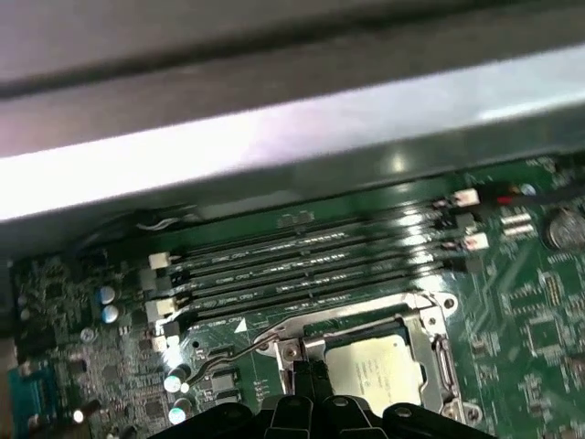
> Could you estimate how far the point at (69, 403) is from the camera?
0.172 metres
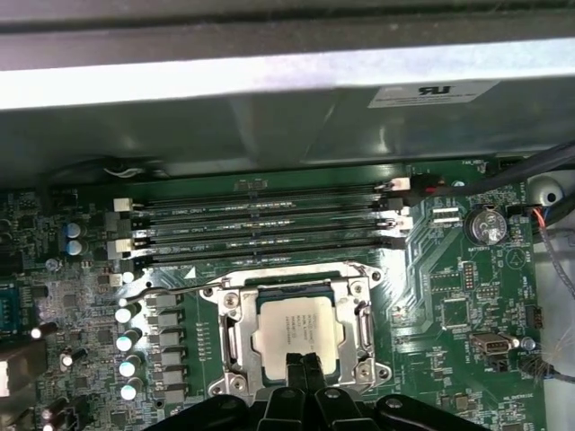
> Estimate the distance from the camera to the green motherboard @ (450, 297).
0.204 metres
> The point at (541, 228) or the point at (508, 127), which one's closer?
the point at (508, 127)
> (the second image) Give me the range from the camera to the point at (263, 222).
0.196 metres
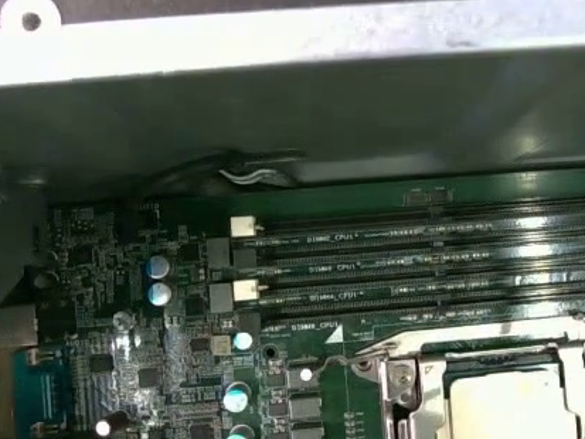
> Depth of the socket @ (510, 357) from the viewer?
0.185 metres
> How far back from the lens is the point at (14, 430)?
0.188 metres
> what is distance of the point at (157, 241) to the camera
0.202 metres
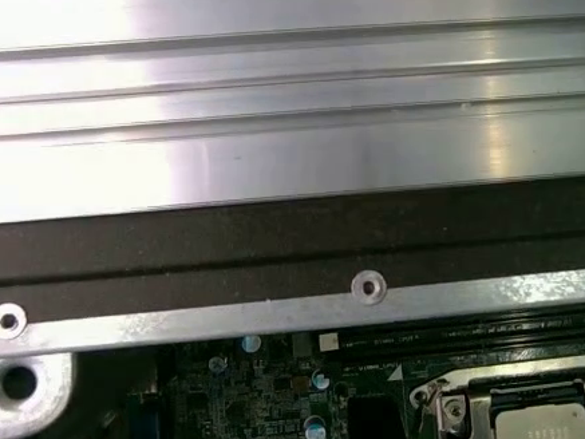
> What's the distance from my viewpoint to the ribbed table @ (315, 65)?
0.252 metres
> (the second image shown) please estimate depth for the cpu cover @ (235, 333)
0.190 metres
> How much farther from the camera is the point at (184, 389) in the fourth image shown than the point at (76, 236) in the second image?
0.037 metres
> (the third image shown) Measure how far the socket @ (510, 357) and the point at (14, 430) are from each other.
0.166 metres
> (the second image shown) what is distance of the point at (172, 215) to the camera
0.192 metres
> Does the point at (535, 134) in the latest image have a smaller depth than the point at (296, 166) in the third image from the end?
no
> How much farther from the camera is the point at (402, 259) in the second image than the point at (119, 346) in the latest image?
0.126 metres
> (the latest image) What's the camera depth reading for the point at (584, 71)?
0.249 metres
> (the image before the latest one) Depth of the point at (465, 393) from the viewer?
0.182 metres
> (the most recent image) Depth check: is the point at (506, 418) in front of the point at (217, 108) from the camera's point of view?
yes
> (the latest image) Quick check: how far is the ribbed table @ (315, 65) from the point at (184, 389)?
0.157 metres
